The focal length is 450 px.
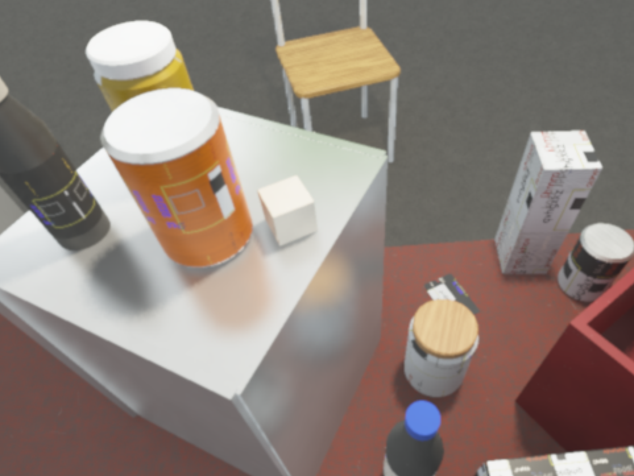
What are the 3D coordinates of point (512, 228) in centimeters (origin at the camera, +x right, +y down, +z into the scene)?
(30.8, -1.4, 69.8)

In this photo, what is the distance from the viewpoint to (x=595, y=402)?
1.518ft

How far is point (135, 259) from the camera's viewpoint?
368 mm

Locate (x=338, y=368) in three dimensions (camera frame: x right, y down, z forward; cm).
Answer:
(2.5, 14.7, 49.9)

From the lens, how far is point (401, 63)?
2747mm

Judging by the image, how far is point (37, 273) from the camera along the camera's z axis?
36.8 cm

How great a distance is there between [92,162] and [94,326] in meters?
0.19

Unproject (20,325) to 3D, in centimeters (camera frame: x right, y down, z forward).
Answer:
(-28.4, 8.5, 44.7)

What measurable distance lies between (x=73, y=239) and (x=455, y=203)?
180.1 centimetres

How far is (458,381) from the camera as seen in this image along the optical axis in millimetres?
590

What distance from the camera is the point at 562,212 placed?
2.059ft

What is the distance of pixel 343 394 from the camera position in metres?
0.57

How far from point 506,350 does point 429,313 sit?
18.7cm

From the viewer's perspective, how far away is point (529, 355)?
25.43 inches

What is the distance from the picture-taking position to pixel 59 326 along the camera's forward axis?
370mm

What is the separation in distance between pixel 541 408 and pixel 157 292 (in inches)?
19.50

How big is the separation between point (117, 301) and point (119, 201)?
11.0 centimetres
